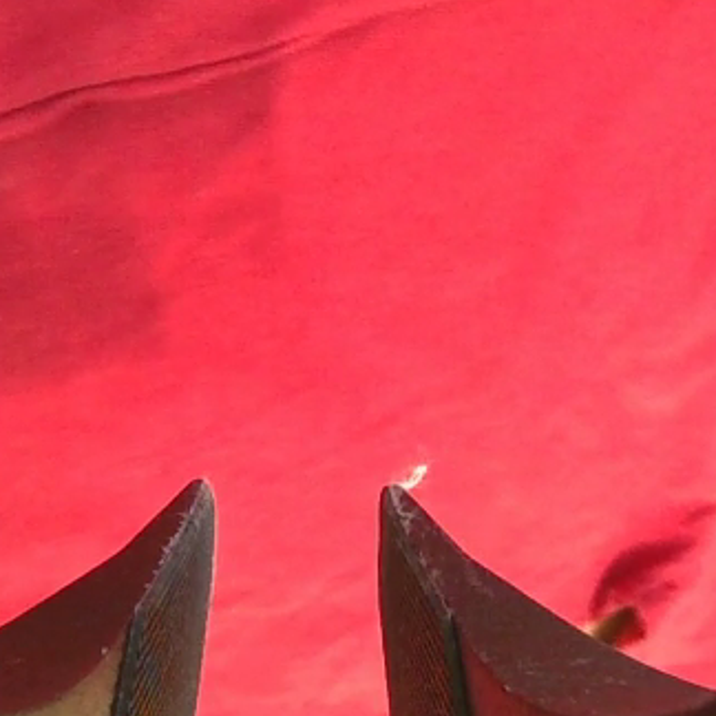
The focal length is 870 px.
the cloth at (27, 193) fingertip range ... 0.07m
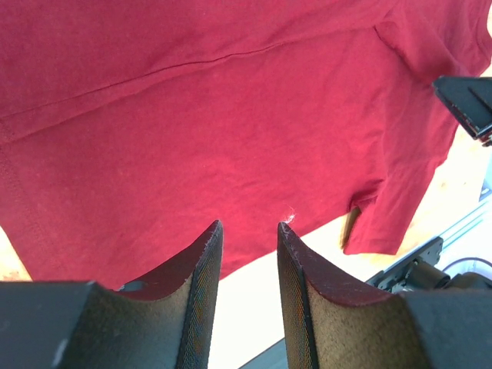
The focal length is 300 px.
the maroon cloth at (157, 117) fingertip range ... 0.15m
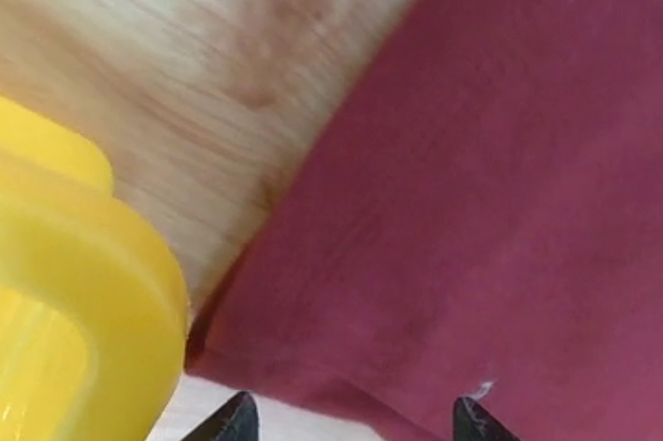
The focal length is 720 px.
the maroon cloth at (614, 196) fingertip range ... 0.08m
